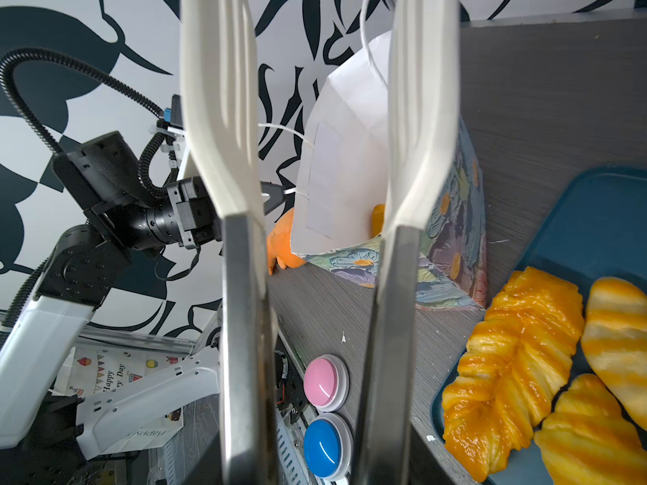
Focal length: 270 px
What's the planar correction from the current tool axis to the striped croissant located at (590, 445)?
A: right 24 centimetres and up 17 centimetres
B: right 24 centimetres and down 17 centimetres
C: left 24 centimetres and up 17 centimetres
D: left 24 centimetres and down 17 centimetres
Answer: B
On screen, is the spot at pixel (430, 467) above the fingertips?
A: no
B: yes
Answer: A
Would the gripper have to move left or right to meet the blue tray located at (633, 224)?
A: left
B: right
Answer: B
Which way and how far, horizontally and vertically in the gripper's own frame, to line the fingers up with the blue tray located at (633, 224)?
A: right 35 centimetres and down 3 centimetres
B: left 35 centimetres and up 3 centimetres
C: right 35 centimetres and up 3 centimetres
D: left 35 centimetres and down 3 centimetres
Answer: A
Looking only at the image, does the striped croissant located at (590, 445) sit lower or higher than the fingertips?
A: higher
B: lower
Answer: B
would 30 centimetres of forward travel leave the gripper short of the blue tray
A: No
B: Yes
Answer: A
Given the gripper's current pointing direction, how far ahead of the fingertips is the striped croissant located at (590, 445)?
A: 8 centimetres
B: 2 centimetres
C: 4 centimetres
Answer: A
